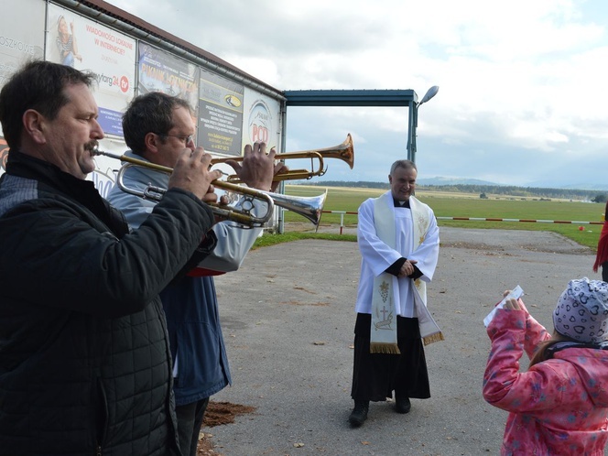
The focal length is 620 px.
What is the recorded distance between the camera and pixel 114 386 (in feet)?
5.78

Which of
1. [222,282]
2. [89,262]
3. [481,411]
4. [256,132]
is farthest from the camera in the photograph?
[256,132]

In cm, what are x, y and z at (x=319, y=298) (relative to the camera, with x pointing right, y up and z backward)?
(24, -113, -986)

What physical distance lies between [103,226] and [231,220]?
72 centimetres

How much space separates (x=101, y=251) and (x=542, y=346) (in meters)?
1.97

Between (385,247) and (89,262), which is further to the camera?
(385,247)

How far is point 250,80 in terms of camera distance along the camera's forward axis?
1825 centimetres

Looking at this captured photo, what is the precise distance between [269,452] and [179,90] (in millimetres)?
11581

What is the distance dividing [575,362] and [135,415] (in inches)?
69.4

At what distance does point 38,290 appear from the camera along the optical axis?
1.61m

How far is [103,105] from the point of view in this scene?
1164cm

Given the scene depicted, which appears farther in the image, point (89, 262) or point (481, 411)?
point (481, 411)

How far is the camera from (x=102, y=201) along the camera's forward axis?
1.91 metres

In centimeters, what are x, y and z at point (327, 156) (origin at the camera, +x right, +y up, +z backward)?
(16, 50, -426)

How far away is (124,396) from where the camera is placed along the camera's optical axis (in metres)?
1.78

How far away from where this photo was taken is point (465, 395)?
5578 mm

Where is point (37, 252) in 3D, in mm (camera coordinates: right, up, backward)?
(-687, -62, -1600)

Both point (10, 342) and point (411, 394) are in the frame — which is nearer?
point (10, 342)

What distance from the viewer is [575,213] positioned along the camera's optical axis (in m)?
57.4

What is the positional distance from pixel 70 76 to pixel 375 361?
3877 mm

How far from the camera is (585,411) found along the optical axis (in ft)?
8.38

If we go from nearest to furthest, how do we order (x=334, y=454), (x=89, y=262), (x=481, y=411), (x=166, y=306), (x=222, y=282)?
(x=89, y=262) → (x=166, y=306) → (x=334, y=454) → (x=481, y=411) → (x=222, y=282)

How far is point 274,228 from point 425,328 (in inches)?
596
